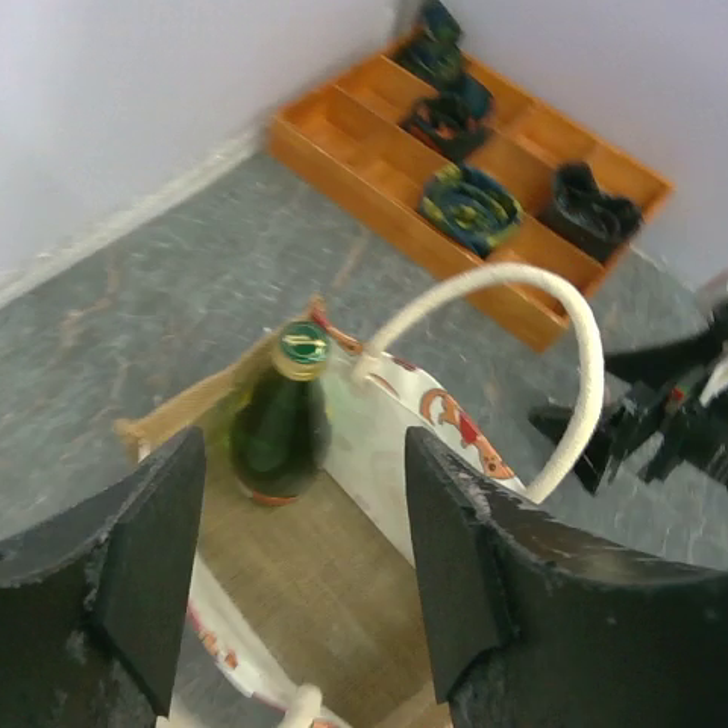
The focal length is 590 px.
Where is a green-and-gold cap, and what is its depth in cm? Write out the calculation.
Pixel: (299, 352)
Edge pixels: (301, 320), (301, 379)
Apparent size = 379 − 320 = 59 px
Physical size ≈ 2.9 cm
Distance from the camera = focal length × physical size / apparent size = 590 × 2.9 / 59 = 29.0 cm
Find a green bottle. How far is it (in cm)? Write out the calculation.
Pixel: (279, 431)
Edge pixels: (237, 412), (325, 412)
Apparent size = 325 − 237 = 88 px
Physical size ≈ 5.3 cm
Distance from the camera = focal length × physical size / apparent size = 590 × 5.3 / 88 = 35.5 cm
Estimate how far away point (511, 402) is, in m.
0.512
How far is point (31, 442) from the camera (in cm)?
42.9
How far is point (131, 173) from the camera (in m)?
0.507
